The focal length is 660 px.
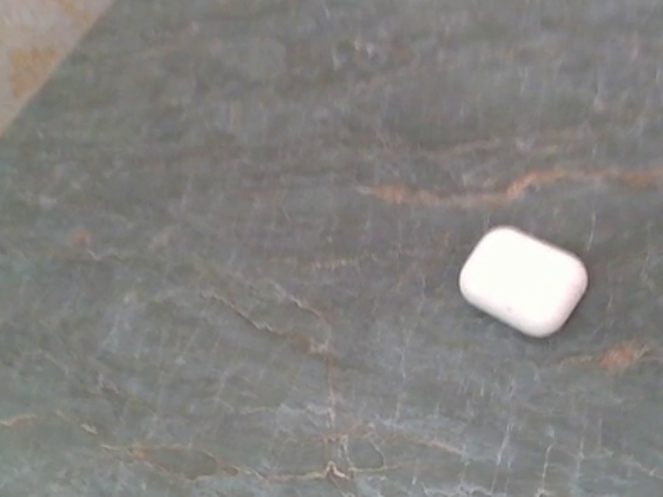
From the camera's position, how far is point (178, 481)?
36.1 centimetres

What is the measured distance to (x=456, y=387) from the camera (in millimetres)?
317

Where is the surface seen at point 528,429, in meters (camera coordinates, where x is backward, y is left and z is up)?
(-0.292, -0.092, -0.084)

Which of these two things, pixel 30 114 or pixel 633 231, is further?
pixel 30 114

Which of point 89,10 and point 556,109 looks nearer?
point 556,109

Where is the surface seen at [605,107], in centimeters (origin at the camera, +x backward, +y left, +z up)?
(-35.8, -15.4, 7.9)

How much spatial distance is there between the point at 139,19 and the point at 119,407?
1.170 feet

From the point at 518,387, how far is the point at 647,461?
0.067 meters

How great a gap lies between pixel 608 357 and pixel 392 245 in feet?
0.448

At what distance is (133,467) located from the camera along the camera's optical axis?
379 millimetres

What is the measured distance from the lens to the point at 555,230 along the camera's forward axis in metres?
0.335

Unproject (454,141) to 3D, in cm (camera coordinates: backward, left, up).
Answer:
(-39.2, -7.4, 6.4)

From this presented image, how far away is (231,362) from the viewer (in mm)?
384

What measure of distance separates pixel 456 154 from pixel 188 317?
0.191 m

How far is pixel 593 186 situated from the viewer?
338 mm

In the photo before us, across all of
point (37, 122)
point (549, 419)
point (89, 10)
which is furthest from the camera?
point (89, 10)

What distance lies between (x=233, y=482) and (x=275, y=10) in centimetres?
35.8

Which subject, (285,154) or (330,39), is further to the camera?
(330,39)

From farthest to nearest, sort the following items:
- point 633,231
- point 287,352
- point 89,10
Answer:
point 89,10 > point 287,352 > point 633,231

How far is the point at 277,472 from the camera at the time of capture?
1.106ft

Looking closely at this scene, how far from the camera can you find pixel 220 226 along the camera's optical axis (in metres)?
0.441

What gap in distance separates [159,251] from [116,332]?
0.060 m

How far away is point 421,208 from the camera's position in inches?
14.94
